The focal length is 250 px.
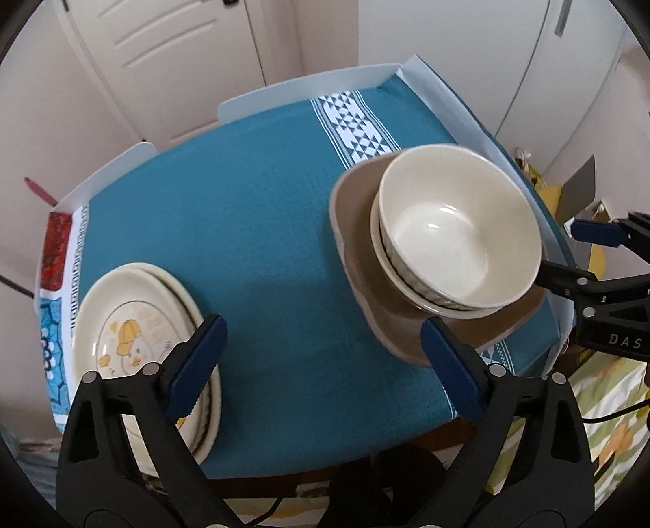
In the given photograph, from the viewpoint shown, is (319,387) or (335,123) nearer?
(319,387)

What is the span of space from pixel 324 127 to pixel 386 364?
25.0cm

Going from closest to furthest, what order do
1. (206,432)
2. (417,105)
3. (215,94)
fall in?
1. (206,432)
2. (417,105)
3. (215,94)

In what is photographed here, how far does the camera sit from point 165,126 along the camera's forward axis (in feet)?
2.924

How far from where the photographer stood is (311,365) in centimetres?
17.1

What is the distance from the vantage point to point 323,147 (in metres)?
0.247

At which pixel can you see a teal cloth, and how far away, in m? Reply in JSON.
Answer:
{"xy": [252, 211], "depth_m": 0.224}

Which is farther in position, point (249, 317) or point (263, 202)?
point (263, 202)

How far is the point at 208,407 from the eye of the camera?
13.9 cm

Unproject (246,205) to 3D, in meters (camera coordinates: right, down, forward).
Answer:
(-0.073, -0.049, 0.226)

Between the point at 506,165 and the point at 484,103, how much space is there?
16.93 inches

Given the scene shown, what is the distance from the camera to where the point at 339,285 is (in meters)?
0.196

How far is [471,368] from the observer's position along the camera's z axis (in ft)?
0.217

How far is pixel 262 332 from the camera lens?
0.182m

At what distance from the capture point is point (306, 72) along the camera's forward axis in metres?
0.770

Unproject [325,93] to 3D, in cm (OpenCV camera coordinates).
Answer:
(0.3, -20.6, 26.4)

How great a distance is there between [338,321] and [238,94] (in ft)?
3.691

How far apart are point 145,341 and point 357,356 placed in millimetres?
184

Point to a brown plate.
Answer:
[358,260]
